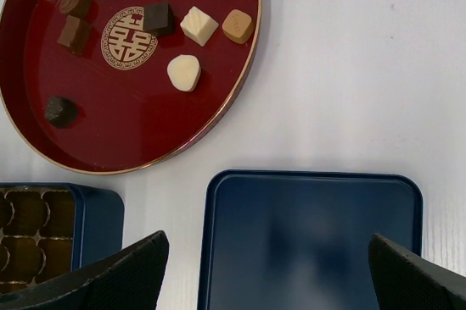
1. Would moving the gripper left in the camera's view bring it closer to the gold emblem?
yes
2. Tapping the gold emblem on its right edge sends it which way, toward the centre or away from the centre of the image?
away from the centre
